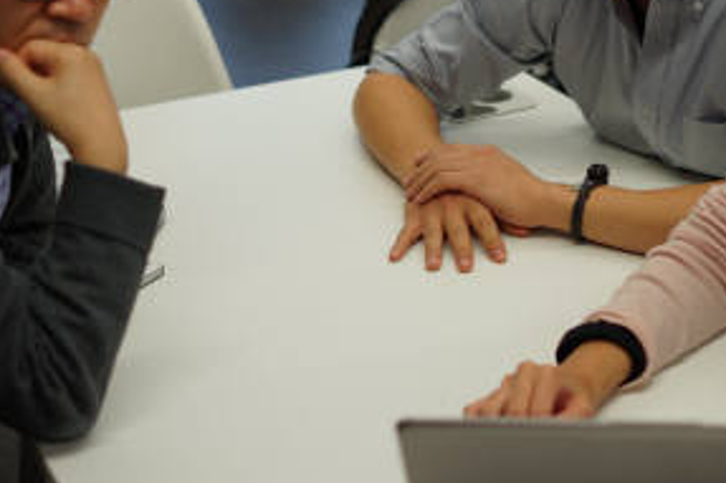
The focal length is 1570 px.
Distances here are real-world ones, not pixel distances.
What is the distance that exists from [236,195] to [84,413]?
0.58 m

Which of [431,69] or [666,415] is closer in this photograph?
[666,415]

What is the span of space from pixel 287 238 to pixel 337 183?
0.18 meters

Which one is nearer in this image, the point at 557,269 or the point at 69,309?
the point at 69,309

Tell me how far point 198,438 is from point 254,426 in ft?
0.16

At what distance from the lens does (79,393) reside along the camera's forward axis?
4.58 ft

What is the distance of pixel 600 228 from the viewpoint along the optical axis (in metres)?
1.73

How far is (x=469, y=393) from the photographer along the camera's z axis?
1.44 meters

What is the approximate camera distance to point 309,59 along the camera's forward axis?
4582 millimetres

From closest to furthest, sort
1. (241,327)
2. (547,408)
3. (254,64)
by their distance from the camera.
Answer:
(547,408)
(241,327)
(254,64)

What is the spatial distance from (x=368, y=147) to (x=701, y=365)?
71cm

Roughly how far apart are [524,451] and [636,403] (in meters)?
0.41

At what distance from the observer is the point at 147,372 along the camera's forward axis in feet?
5.03

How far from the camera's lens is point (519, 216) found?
1.77 m

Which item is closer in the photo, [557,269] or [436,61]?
[557,269]

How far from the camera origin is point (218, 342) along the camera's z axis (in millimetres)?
1580

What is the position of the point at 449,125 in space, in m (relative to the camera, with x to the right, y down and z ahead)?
(0.12, -0.16, 2.15)

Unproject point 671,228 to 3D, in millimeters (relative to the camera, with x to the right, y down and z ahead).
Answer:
(336, -13, 1696)

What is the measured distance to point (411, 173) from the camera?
1884 mm

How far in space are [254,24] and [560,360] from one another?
3.62m

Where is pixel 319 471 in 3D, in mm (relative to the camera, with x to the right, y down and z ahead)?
(-35, 192, 1343)

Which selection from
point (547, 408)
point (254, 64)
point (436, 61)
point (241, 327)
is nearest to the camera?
point (547, 408)

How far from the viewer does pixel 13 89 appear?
4.73 ft
